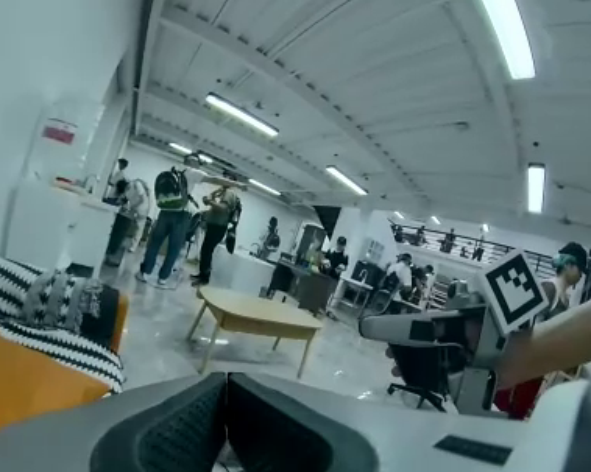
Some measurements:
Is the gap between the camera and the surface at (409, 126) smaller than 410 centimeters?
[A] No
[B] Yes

[B] Yes

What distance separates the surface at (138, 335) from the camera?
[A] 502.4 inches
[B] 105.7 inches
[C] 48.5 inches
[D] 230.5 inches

[C] 48.5 inches

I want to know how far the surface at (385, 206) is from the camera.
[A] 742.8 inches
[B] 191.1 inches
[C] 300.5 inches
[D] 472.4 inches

[B] 191.1 inches

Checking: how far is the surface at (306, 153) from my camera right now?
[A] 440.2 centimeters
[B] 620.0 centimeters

[A] 440.2 centimeters

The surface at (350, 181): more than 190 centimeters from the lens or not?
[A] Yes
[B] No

[A] Yes

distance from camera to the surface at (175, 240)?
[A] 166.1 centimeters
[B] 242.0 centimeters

[B] 242.0 centimeters

